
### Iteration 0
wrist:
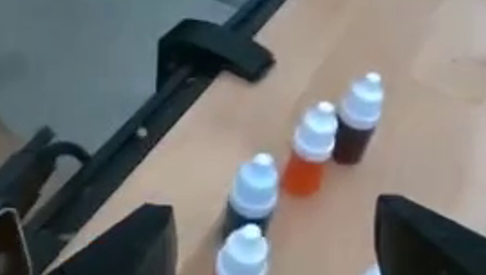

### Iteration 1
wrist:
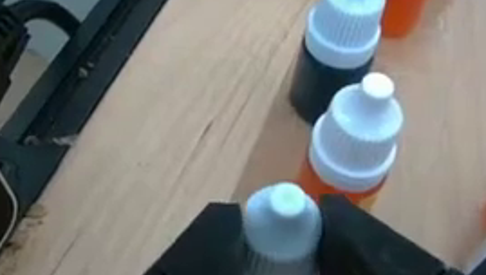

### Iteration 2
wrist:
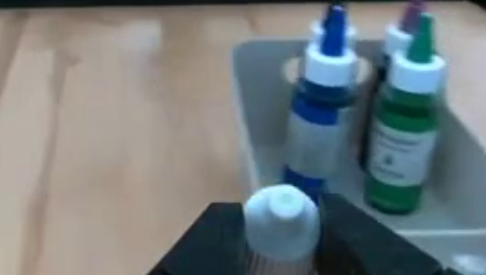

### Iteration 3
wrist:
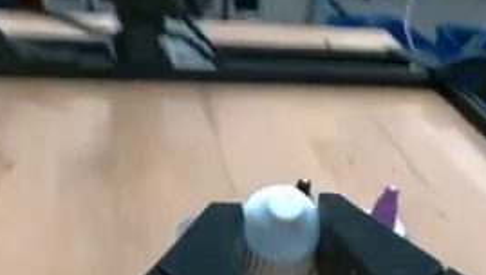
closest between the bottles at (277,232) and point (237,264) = Point (237,264).
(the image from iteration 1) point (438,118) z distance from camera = 16.9 cm.
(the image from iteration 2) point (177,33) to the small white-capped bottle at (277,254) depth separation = 49.7 cm.
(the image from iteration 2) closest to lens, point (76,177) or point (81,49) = Point (76,177).
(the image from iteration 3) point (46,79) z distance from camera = 60.2 cm.
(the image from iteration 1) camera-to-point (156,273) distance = 7.4 cm.
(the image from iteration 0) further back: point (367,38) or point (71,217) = Point (367,38).
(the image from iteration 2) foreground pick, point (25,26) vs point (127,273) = Point (127,273).
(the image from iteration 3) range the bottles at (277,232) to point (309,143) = 47.7 cm.
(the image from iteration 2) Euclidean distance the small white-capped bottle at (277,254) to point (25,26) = 56.3 cm.
